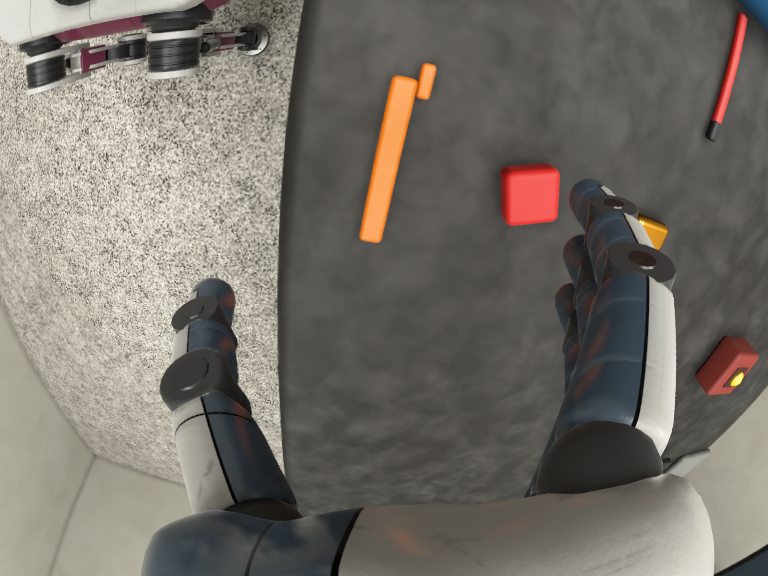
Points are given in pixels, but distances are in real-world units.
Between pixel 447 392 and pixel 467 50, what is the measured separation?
35.0 cm

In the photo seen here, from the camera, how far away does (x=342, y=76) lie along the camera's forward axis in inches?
8.63

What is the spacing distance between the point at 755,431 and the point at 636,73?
3.835 meters

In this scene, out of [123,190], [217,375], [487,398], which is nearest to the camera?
[217,375]

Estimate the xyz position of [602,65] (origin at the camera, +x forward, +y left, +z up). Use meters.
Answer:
(0.205, -0.167, 0.170)

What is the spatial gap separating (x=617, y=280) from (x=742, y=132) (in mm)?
387

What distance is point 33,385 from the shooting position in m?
1.603

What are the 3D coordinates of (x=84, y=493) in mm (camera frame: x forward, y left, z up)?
(1981, 2563, -1758)

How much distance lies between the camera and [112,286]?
4.122 feet

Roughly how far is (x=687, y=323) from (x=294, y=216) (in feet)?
1.613

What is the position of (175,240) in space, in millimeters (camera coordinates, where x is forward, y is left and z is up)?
(1146, 749, 171)

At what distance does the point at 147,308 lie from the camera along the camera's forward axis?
1325 millimetres

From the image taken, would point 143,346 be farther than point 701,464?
No

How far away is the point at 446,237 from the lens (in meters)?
0.293

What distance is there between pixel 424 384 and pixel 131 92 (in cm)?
119.6

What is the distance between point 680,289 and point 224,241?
1233mm

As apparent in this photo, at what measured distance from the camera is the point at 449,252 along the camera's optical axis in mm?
301

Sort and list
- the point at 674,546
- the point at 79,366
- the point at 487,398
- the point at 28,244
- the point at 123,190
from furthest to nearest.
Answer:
the point at 79,366 > the point at 28,244 > the point at 123,190 > the point at 487,398 > the point at 674,546

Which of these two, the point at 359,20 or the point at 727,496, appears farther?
the point at 727,496

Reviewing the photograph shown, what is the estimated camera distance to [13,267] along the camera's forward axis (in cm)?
117.7

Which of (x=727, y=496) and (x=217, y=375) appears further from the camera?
(x=727, y=496)

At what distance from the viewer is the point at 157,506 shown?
2.172 metres

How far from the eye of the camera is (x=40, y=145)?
871 millimetres
